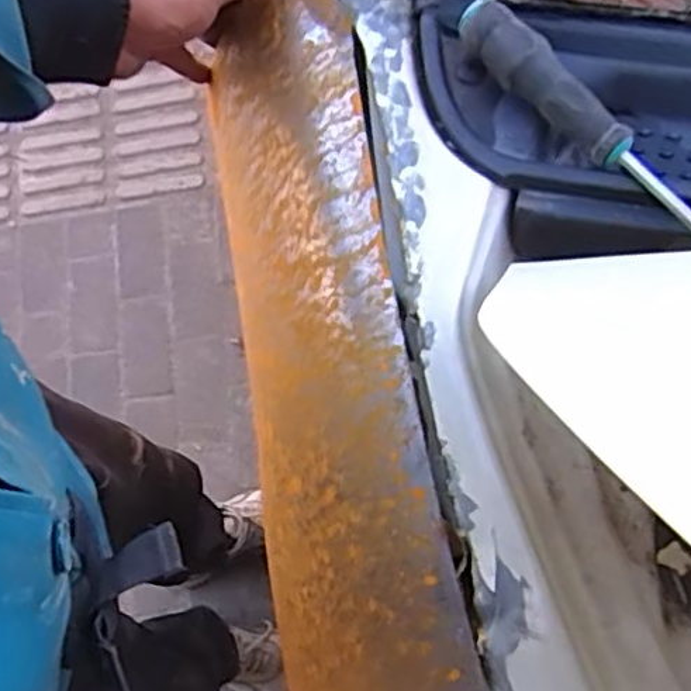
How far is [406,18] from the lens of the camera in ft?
1.697

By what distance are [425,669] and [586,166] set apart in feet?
0.933

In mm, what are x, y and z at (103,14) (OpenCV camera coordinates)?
(-140, -188, 500)

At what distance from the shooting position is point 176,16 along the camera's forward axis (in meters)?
0.513

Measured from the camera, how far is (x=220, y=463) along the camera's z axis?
143.8cm

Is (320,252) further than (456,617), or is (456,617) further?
(320,252)

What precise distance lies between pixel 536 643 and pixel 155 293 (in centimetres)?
128.3

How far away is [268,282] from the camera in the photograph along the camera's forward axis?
0.555m

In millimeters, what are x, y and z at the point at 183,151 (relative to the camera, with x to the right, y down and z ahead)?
(-320, -376, 1680)

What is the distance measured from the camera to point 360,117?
0.509 meters

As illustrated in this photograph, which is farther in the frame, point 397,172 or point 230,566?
point 230,566

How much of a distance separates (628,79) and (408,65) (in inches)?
4.94

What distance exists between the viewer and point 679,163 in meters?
0.487

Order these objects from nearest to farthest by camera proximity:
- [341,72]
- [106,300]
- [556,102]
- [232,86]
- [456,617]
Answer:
1. [456,617]
2. [556,102]
3. [341,72]
4. [232,86]
5. [106,300]

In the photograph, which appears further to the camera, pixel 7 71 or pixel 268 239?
pixel 268 239

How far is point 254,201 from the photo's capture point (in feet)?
1.868

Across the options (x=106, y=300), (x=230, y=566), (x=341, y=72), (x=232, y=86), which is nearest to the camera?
(x=341, y=72)

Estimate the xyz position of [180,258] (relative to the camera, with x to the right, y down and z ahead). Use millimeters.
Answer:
(-314, -161, 1597)

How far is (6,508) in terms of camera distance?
0.235 metres

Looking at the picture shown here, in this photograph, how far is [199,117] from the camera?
1719 mm

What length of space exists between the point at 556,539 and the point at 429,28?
1.012 feet

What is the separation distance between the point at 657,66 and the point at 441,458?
0.250m

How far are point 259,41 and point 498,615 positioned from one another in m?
0.396
